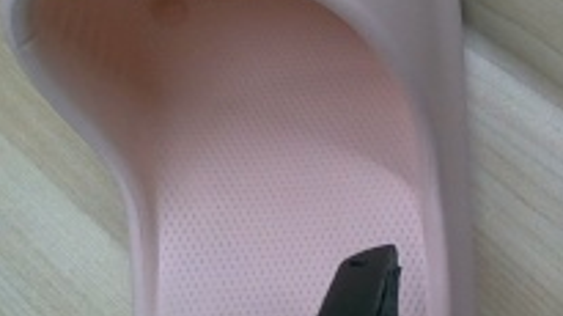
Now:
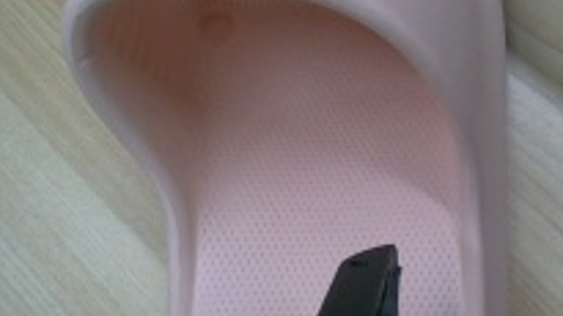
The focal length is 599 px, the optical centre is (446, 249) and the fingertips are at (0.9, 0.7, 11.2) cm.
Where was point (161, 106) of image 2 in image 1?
[113, 90]
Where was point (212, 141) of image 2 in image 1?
[169, 125]
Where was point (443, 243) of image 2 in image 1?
[405, 216]
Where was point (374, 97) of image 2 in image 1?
[332, 77]
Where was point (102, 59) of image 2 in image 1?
[47, 41]
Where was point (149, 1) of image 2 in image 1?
out of view
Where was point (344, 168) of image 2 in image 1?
[305, 148]
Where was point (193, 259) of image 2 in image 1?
[155, 244]
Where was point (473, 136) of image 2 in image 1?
[431, 110]
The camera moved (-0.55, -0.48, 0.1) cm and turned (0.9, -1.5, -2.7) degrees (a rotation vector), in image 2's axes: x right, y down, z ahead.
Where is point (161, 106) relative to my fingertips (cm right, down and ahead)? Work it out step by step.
Match in image 1: (113, 90)
Lens distortion: small, but the parallax is too slight for a reliable depth
Depth by eye: about 14.8 cm
Right of the camera = (x - centre x) * depth / focal length = (161 - 446) * 14.8 / 599 = -7.0 cm
Down from the camera = (y - centre y) * depth / focal length = (106 - 249) * 14.8 / 599 = -3.5 cm
Offset = (right, down, depth) - fingertips = (-7.0, -3.5, 14.8) - (0.9, 0.7, 11.2) = (-7.9, -4.2, 3.6) cm
Is that point where the fingertips would close? no
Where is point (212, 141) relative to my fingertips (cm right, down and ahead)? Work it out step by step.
Match in image 1: (169, 125)
Lens distortion: small, but the parallax is too slight for a reliable depth
Depth by eye: about 16.5 cm
Right of the camera = (x - centre x) * depth / focal length = (212 - 446) * 16.5 / 599 = -6.4 cm
Down from the camera = (y - centre y) * depth / focal length = (141 - 249) * 16.5 / 599 = -3.0 cm
Offset = (right, down, depth) - fingertips = (-6.4, -3.0, 16.5) - (0.9, 0.7, 11.2) = (-7.3, -3.7, 5.3) cm
Is that point where the fingertips would close? no
